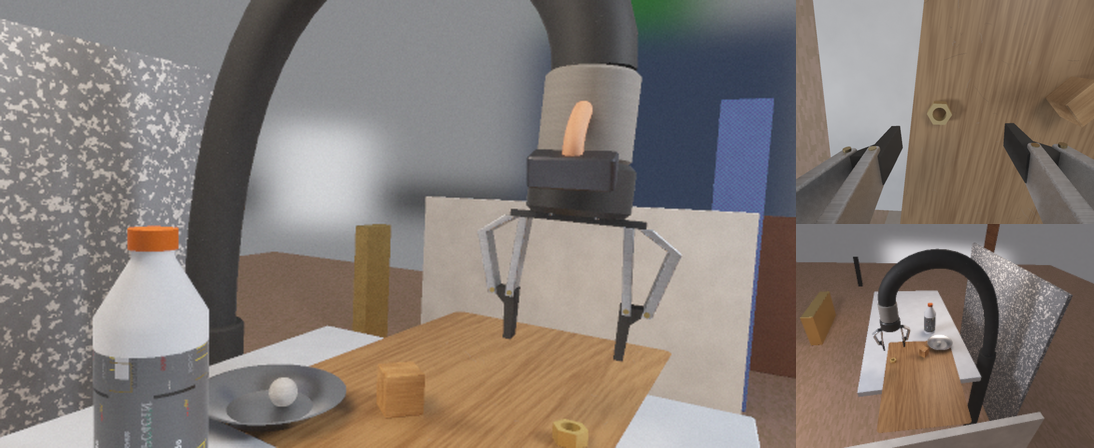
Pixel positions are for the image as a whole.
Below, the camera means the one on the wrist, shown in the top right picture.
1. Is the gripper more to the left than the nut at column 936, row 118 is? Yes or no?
No.
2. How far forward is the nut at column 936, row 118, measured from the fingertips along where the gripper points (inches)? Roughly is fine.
3 in.
